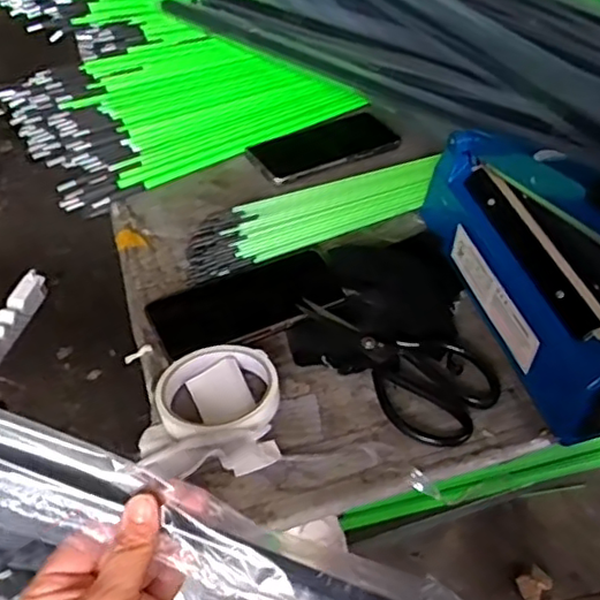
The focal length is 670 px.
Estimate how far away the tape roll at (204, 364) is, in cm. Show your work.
Endpoints: (152, 392), (279, 391)
True span ≈ 9.6 cm
Span in pixels = sqrt((279 - 152)^2 + (392 - 391)^2) = 127 px
Depth = focal length * true span / span in pixels = 670 * 9.6 / 127 = 50.6 cm
